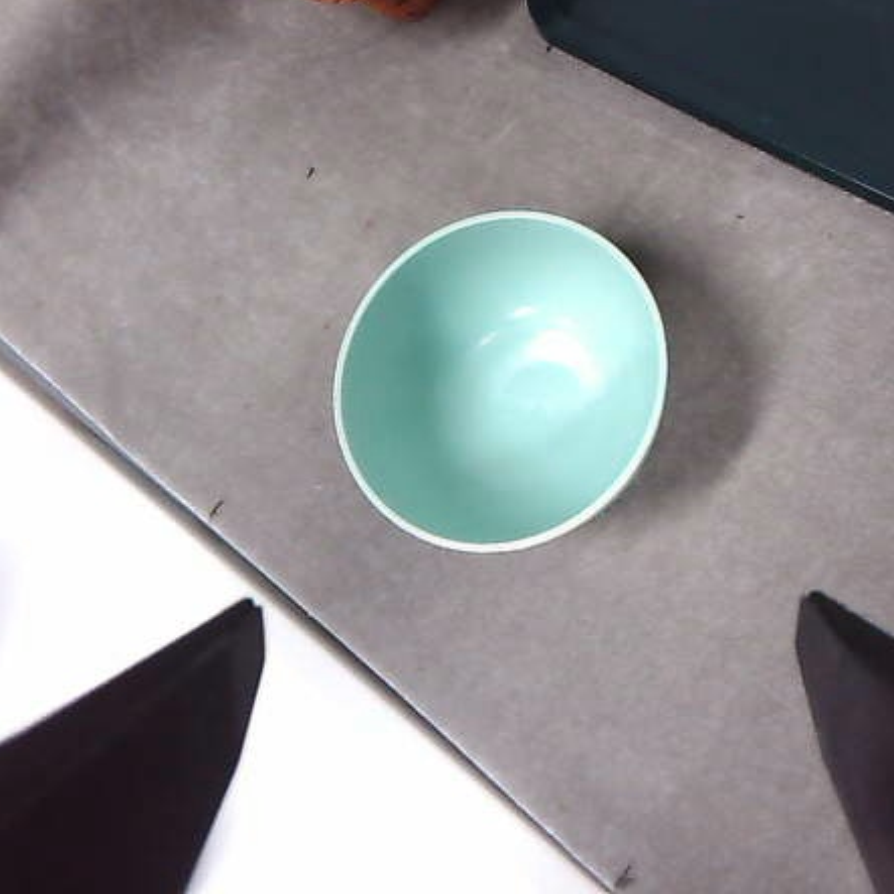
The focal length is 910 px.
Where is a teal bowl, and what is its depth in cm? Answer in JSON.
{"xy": [501, 380], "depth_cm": 36.7}
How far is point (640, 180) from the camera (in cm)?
37.2
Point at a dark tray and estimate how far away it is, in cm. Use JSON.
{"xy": [878, 69], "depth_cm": 34.7}
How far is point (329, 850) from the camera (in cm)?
34.3
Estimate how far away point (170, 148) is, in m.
0.453
